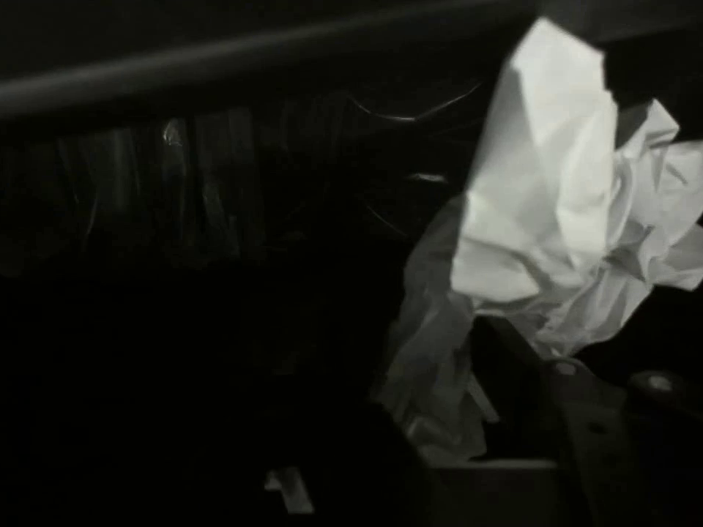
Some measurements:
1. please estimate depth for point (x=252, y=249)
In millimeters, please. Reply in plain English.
Looking through the camera, point (x=252, y=249) is about 474 millimeters away.
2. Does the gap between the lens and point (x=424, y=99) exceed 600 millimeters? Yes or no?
no
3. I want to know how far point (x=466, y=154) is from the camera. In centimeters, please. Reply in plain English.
The distance between the lens and point (x=466, y=154) is 45.4 centimeters.
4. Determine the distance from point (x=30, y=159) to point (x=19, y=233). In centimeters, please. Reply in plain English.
Point (x=19, y=233) lies at a distance from point (x=30, y=159) of about 4.5 centimeters.
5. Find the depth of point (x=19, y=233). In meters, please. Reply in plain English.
Looking through the camera, point (x=19, y=233) is about 0.291 meters away.
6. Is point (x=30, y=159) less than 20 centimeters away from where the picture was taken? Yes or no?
no
